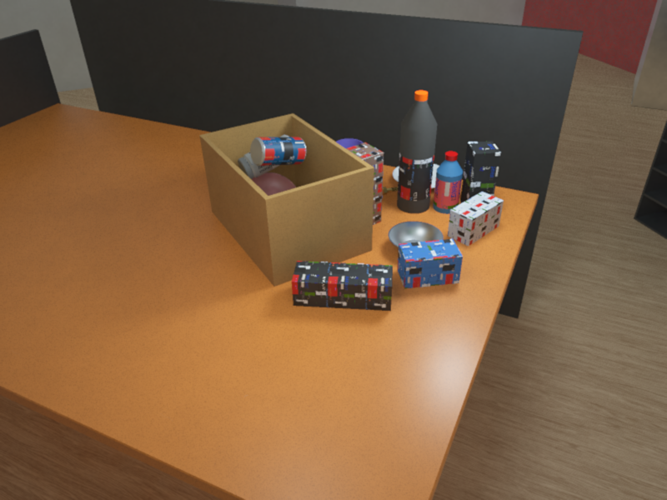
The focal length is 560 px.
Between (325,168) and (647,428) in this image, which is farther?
(647,428)

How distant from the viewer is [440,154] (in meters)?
1.842

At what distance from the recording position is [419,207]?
4.830 feet

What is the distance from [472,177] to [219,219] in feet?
2.152

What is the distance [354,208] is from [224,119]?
1100mm

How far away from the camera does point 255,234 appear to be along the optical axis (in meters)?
1.238

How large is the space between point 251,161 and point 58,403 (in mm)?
689

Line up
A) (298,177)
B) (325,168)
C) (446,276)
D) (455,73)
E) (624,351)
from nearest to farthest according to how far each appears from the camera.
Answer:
1. (446,276)
2. (325,168)
3. (298,177)
4. (455,73)
5. (624,351)

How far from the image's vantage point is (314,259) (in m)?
1.261

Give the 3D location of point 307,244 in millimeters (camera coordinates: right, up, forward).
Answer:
(-57, 12, 1228)

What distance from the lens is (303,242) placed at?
121.8 centimetres

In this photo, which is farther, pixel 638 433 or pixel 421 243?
pixel 638 433

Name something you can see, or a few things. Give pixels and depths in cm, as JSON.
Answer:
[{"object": "bowl", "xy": [413, 232], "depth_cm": 137.8}, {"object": "box", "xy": [343, 285], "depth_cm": 113.8}, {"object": "bottle", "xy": [416, 157], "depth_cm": 138.8}]

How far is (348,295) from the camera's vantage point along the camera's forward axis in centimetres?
115.1

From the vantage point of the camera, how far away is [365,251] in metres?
1.335

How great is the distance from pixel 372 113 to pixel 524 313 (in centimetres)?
92.4

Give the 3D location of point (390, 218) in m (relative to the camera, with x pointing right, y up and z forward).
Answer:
(0.149, 0.081, 1.463)

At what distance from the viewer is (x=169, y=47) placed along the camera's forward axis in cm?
208.9
